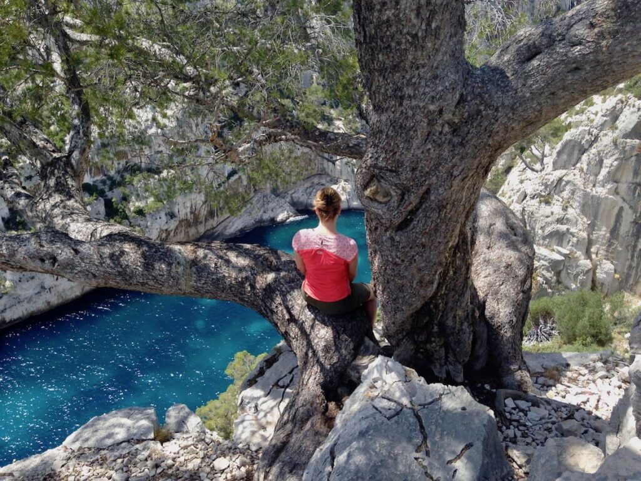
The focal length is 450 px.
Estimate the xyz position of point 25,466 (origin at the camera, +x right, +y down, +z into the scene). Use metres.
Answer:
(-2.20, 1.69, 3.33)

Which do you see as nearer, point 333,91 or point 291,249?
point 333,91

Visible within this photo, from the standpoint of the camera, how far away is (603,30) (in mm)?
1954

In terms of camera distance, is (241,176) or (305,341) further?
(241,176)

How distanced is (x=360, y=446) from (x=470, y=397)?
0.77 metres

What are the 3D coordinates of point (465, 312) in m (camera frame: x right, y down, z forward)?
(1.14, 0.57, 3.49)

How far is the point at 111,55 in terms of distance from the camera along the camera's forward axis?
3.64 m

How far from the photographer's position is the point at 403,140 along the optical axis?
2383 millimetres

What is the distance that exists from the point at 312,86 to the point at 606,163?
57.5 ft

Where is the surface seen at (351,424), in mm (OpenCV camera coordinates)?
(166, 984, 2387)

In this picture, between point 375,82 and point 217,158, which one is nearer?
point 375,82

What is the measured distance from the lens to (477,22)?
15.8 feet

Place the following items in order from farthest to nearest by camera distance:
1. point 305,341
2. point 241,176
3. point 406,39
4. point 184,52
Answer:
1. point 241,176
2. point 184,52
3. point 305,341
4. point 406,39

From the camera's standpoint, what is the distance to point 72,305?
18875mm

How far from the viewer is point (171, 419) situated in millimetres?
3947

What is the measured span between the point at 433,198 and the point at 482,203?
2519mm

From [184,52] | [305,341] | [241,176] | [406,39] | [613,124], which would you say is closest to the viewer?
[406,39]

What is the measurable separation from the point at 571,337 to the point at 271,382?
8841mm

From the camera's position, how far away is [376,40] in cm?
220

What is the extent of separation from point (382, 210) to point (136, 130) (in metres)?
4.61

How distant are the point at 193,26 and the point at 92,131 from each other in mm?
1769

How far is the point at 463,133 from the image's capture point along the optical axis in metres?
2.31

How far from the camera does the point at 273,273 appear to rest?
359cm
